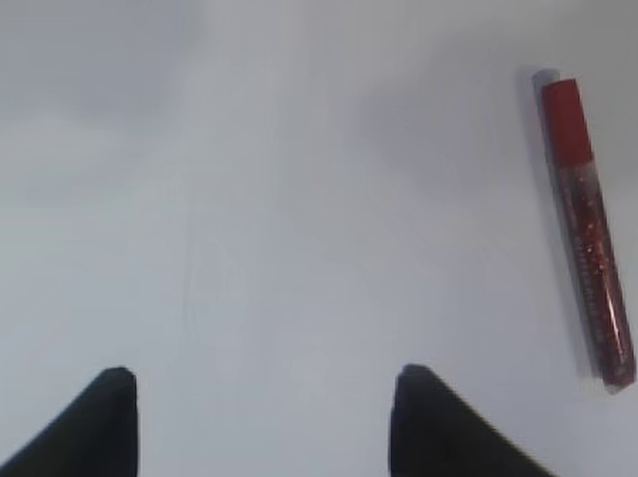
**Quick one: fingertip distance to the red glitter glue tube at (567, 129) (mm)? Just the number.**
201

